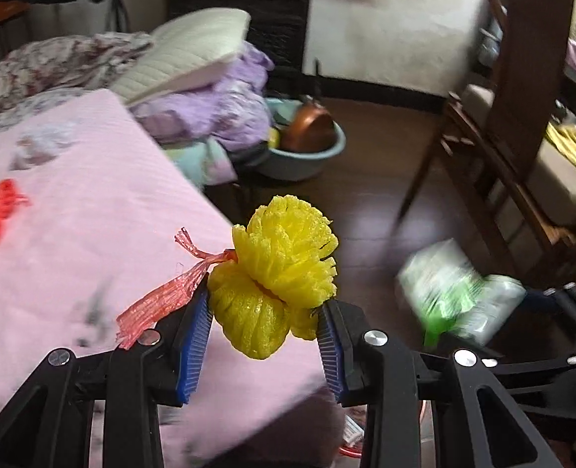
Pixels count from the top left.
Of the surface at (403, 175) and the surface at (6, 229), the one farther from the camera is the surface at (403, 175).
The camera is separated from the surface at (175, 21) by 80.3 cm.
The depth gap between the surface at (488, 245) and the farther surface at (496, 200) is 46.2 cm.
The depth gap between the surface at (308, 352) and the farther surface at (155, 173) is 8.0 cm.
